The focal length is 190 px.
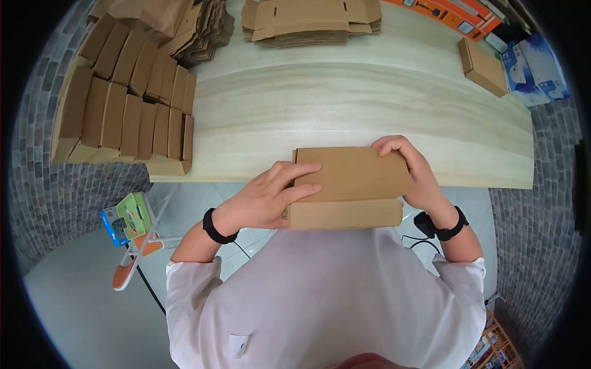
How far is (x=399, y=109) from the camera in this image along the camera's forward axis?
11.68 inches

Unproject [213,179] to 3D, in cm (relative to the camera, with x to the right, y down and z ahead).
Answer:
(-18.5, -1.9, 38.9)

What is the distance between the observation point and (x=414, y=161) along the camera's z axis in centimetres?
24.2

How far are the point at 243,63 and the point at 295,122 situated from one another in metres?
0.19

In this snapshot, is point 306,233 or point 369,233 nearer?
point 369,233

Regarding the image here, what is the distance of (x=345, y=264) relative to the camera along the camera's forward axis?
21.2cm

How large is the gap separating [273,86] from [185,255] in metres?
0.37

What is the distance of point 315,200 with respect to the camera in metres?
0.25

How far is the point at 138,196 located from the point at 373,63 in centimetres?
121.4

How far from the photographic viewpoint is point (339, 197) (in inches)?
9.50

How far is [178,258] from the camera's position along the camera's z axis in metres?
0.31

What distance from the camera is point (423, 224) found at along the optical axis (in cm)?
31.3

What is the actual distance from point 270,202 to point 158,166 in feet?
1.03

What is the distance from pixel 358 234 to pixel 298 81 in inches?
11.61

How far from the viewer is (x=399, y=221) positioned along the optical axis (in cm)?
21.9

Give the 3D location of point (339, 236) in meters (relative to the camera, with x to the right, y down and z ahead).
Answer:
(0.062, 0.073, 0.273)

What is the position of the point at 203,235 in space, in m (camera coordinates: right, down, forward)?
(-0.174, 0.088, 0.310)

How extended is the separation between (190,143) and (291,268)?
1.134 ft

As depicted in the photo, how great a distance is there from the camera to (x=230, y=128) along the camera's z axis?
0.36 metres
